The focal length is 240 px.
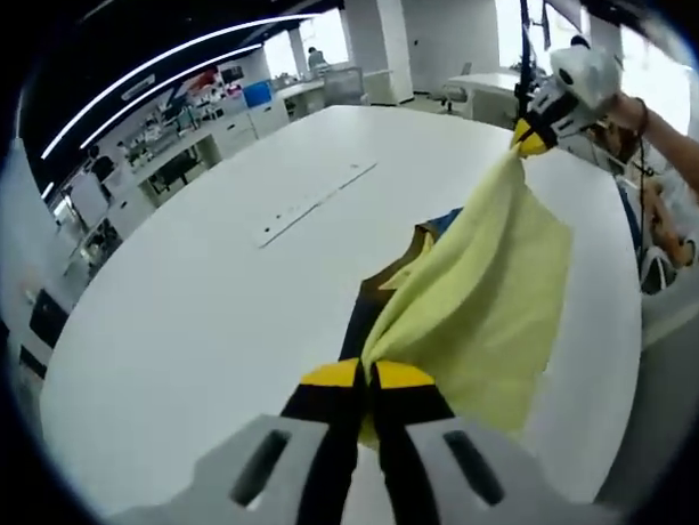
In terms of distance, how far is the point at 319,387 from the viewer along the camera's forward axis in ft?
0.293

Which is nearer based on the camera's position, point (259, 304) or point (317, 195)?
point (259, 304)

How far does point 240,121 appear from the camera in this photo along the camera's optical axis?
1.758m

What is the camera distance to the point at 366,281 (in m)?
0.281

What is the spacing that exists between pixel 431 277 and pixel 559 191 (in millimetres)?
437

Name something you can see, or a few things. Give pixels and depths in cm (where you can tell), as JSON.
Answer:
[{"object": "white table", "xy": [194, 300], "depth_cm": 32.1}, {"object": "dark blue template", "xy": [371, 312], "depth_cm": 25.3}, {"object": "pale yellow garment", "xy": [479, 300]}]

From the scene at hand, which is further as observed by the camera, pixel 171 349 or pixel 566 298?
pixel 171 349

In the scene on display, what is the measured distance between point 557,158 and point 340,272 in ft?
2.106

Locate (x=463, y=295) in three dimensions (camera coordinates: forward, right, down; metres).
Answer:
(0.141, 0.072, 0.021)

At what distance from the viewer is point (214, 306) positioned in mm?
306

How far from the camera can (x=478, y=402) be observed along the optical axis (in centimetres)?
14.4

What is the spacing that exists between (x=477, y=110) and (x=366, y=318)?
2.557 m

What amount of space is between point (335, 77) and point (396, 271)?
8.694ft

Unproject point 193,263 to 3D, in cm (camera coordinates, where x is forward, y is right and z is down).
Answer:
(38.5, -29.5, 0.1)

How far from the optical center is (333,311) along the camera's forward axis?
268 mm

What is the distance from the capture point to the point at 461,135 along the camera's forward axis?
1.765 feet

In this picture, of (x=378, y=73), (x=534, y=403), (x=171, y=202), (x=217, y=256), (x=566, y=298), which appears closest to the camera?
(x=534, y=403)

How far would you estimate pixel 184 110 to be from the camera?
11.413 ft
